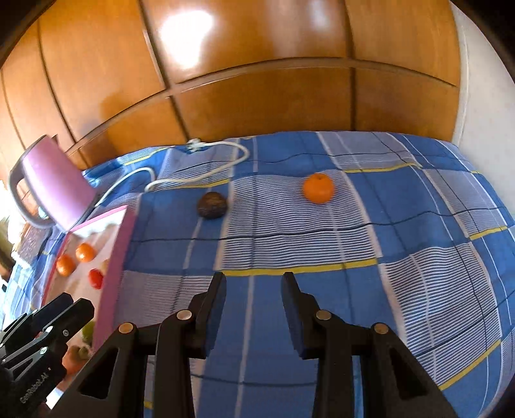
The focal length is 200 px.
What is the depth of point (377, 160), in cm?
27.7
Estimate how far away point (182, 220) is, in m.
0.27
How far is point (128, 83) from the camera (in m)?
0.30
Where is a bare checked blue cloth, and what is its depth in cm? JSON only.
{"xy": [370, 257], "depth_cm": 17.6}
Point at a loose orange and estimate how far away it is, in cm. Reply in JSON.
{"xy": [318, 188], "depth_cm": 22.7}
